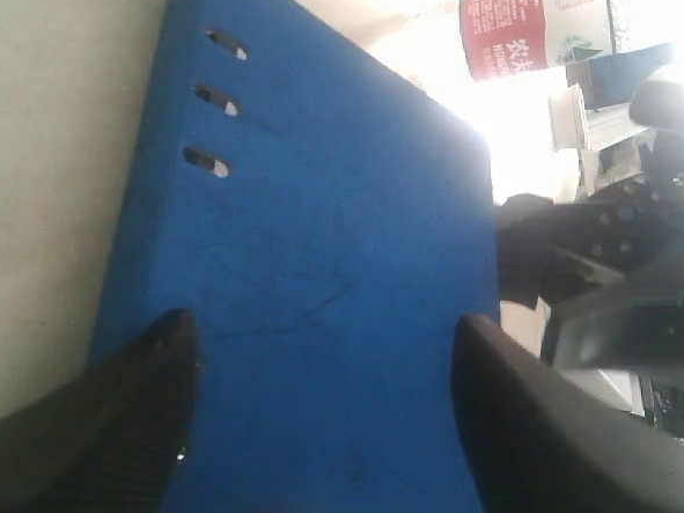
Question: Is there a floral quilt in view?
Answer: No.

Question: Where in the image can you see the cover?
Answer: <322, 206>

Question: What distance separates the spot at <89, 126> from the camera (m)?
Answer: 0.152 metres.

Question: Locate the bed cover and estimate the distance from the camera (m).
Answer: Not in the image.

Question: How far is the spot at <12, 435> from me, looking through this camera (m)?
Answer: 0.066 metres.

